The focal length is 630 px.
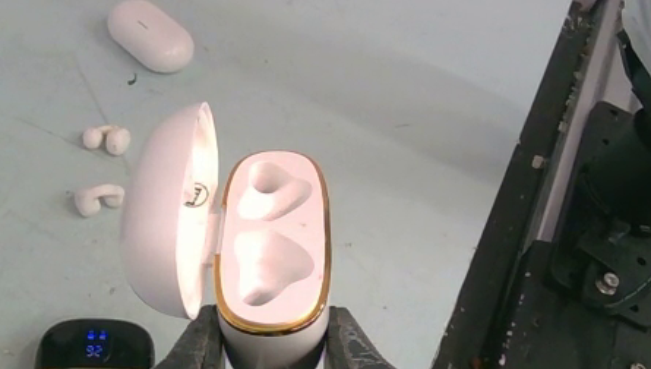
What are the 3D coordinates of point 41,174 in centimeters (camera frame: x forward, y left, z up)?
(35.6, 16.4, 0.6)

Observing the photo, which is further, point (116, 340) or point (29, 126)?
point (29, 126)

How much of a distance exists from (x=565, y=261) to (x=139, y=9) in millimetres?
325

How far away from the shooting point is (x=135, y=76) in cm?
42.5

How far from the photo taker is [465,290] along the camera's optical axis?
1.258 ft

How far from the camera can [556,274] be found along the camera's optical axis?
1.277ft

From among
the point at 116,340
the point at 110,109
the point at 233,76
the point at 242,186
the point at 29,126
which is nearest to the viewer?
the point at 242,186

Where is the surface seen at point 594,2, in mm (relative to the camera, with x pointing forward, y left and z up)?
(688, -279, 188)

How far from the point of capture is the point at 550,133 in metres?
0.504

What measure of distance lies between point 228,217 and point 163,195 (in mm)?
18

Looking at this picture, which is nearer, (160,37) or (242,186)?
(242,186)

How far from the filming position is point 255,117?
428mm

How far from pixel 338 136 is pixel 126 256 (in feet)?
1.082

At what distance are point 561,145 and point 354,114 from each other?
0.534 feet

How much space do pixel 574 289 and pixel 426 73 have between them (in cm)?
20.4

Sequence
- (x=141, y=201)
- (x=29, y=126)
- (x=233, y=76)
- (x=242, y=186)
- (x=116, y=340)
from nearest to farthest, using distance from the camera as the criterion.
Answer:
(x=141, y=201) → (x=242, y=186) → (x=116, y=340) → (x=29, y=126) → (x=233, y=76)

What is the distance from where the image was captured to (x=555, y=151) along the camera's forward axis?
1.608ft

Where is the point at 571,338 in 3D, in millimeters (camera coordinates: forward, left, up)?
(369, -144, -91)

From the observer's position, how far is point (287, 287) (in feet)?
0.383

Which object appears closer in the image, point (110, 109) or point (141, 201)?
point (141, 201)

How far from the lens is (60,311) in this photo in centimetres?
30.6

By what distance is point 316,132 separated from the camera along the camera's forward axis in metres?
0.433

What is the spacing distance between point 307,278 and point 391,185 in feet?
1.000
